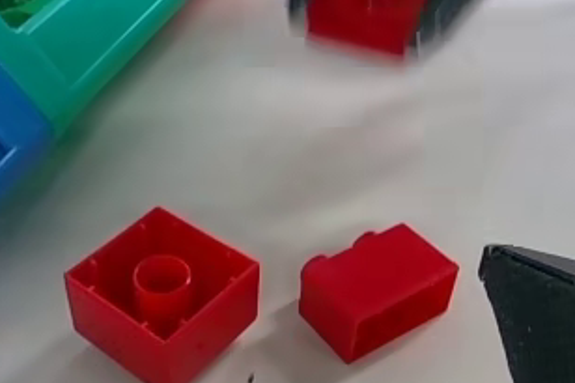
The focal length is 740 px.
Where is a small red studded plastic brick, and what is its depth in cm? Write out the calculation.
Pixel: (364, 296)
Opposite edges: (310, 323), (440, 253)
Size in pixels = sqrt((440 - 310)^2 + (323 - 253)^2) = 148 px
True size ≈ 3.5 cm
Distance from the camera = focal length * true size / size in pixels = 740 * 3.5 / 148 = 17.5 cm
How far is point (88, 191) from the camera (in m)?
0.225
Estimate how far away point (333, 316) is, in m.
0.172
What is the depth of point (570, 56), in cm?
26.5
